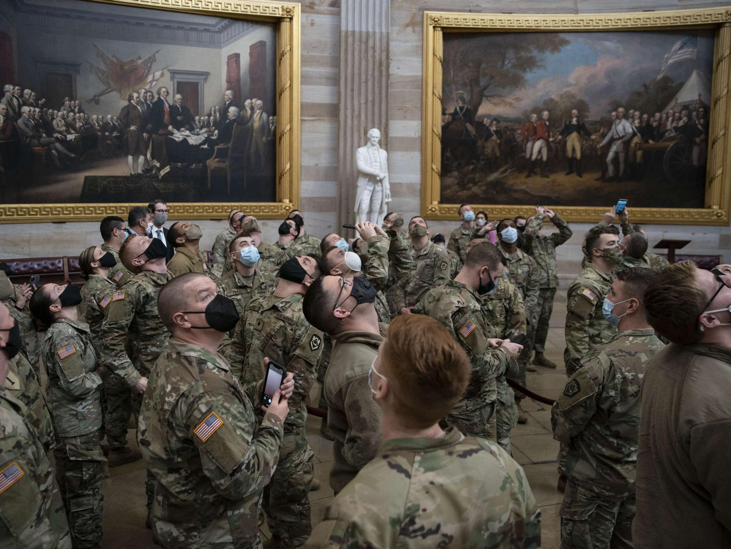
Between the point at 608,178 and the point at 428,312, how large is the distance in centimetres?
1047

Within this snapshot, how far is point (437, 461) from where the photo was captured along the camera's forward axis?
1.60 m

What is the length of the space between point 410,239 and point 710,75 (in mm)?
8462

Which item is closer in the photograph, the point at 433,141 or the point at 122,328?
the point at 122,328

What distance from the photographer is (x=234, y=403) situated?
2.34m

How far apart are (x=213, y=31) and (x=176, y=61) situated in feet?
3.04

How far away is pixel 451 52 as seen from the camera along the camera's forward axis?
502 inches

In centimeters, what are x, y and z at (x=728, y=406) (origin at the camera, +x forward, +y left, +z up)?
(204, -121, -44)

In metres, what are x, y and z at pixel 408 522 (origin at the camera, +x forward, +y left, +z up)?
(1.51, -0.11, -0.62)

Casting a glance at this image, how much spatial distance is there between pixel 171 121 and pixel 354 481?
10.9 metres

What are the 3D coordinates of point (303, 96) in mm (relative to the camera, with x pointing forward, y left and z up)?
(11930, 1235, 3536)

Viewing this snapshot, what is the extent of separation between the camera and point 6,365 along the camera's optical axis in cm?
235

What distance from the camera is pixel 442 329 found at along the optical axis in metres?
1.74

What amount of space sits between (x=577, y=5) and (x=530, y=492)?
13.4 m

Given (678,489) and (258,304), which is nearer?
(678,489)

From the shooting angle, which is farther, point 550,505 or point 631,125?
point 631,125

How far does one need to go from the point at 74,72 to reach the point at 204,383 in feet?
32.9

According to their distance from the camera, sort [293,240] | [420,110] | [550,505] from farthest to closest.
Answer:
1. [420,110]
2. [293,240]
3. [550,505]

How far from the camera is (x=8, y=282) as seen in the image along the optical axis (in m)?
3.54

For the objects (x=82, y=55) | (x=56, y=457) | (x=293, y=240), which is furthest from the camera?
(x=82, y=55)

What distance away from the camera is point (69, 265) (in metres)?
10.1

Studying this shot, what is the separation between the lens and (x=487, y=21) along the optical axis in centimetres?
1255

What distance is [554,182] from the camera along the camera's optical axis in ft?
43.4
